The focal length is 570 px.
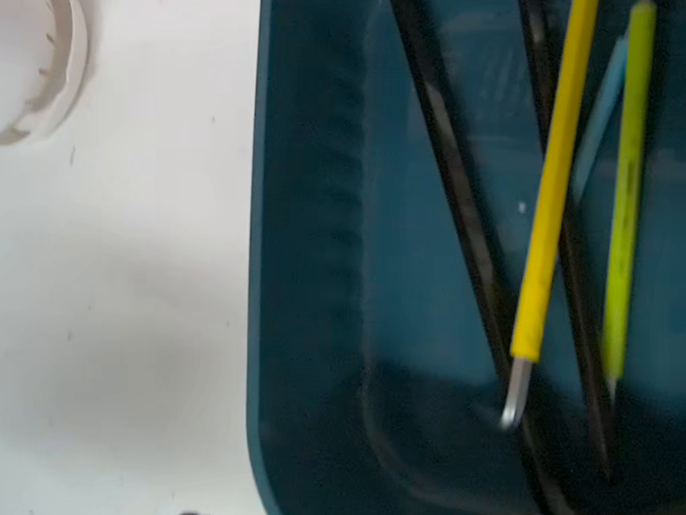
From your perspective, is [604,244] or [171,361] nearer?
[604,244]

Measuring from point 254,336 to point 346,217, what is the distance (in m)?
0.069

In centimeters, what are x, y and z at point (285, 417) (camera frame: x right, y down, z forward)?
(-2.1, 5.3, 21.1)

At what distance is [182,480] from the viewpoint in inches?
11.55

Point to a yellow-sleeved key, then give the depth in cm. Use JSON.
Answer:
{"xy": [555, 173], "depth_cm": 20.4}

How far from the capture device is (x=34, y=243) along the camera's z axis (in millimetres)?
374

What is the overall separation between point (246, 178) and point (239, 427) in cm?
11.5

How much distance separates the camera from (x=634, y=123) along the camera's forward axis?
0.648ft

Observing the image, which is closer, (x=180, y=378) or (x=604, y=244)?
(x=604, y=244)

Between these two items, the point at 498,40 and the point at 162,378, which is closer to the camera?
the point at 498,40

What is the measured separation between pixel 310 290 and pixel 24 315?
0.799 ft

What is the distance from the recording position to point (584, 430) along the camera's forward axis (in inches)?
8.07

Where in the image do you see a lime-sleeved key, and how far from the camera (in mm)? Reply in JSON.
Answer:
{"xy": [628, 198], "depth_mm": 199}

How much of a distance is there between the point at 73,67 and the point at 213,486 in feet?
0.836

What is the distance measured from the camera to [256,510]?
0.270 m

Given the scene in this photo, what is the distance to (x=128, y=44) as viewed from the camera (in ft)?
1.152

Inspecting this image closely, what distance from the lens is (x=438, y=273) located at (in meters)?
0.238

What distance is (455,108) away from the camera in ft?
0.789

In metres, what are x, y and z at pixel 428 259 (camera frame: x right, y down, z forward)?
(0.036, 0.000, 0.241)
